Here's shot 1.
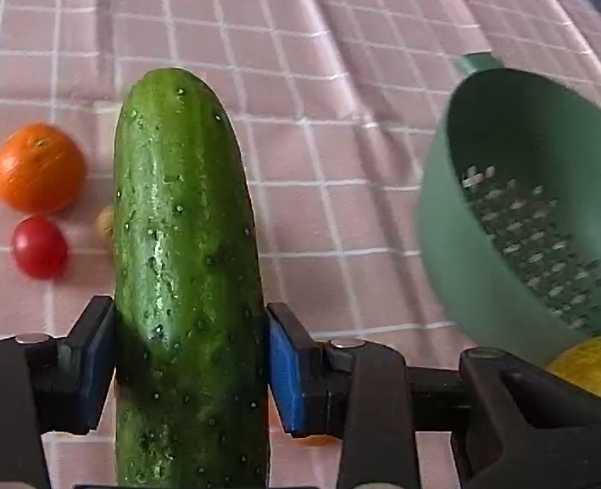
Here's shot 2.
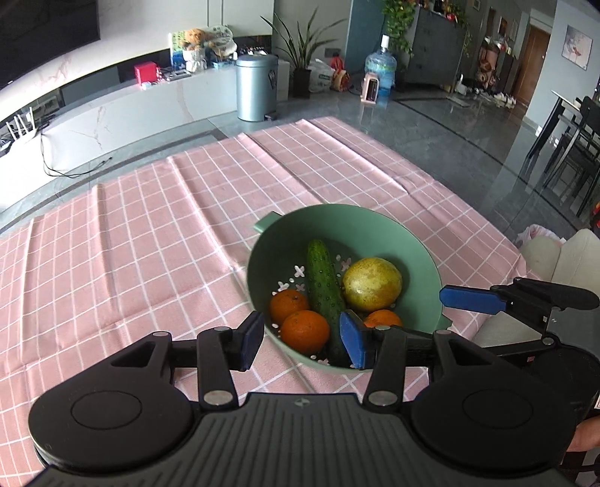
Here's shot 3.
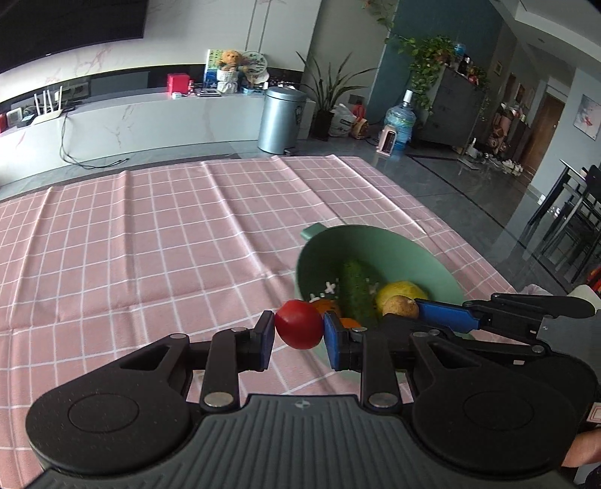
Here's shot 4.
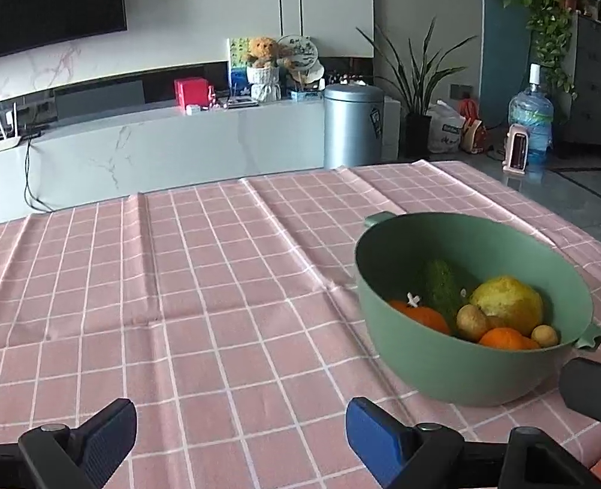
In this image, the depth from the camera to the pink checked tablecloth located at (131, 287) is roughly 17.1 in.
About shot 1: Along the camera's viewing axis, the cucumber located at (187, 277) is 5.3 in out.
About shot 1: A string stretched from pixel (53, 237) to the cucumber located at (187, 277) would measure 6.4 in.
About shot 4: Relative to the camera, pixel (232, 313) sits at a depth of 15.8 in.
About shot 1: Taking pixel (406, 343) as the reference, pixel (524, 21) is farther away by 10.6 in.
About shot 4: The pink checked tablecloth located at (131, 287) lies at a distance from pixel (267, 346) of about 6.6 in.
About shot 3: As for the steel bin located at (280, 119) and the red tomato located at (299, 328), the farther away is the steel bin.
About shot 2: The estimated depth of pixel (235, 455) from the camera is 1.6 in.
